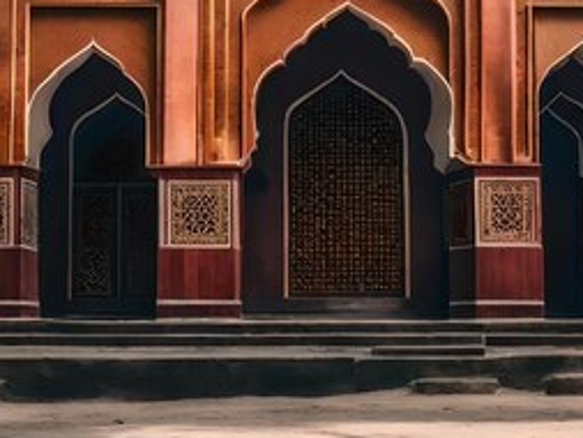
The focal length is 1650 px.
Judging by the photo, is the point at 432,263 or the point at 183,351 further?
the point at 432,263

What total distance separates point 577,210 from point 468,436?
9.52m

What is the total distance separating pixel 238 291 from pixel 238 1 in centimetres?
300

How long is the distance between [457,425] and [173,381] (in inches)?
139

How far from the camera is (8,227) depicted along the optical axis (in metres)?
16.7

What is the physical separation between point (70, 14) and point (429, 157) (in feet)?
13.8

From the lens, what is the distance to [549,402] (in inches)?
500

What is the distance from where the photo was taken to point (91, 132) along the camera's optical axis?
1858cm

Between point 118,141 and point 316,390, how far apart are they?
234 inches

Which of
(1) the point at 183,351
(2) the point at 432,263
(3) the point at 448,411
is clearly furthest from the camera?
(2) the point at 432,263

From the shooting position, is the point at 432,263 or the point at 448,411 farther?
the point at 432,263

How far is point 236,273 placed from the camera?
53.9ft

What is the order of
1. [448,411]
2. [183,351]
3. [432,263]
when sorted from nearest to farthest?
1. [448,411]
2. [183,351]
3. [432,263]

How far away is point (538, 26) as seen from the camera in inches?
679

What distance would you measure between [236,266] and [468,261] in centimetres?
236

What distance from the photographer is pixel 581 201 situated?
18472mm

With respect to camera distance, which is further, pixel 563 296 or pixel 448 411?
pixel 563 296

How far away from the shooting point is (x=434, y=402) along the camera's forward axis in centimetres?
1262

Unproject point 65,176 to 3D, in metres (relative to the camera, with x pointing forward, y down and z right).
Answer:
(18.43, -0.48, -2.53)

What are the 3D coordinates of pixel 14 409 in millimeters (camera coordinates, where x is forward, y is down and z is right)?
(12547, 1433, -2089)

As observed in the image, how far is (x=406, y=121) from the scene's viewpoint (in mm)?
18152

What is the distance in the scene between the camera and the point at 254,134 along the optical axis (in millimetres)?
16601

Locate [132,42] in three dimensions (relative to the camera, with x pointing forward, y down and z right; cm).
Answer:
(1703, -183, -165)
